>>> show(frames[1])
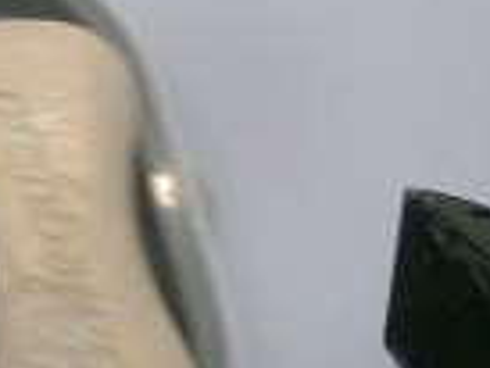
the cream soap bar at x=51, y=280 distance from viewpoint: 13.5 cm
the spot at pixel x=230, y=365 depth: 18.8 cm
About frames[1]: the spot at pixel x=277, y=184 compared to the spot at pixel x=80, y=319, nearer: the spot at pixel x=80, y=319
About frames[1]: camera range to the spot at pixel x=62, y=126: 15.0 cm
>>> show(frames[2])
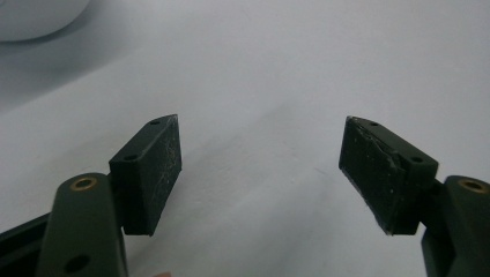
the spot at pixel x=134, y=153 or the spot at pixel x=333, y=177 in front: the spot at pixel x=134, y=153
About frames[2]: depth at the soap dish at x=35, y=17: 12.1 cm
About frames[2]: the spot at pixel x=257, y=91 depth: 14.4 cm
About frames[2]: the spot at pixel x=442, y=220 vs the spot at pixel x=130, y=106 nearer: the spot at pixel x=442, y=220
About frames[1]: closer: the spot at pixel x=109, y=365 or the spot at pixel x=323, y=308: the spot at pixel x=109, y=365
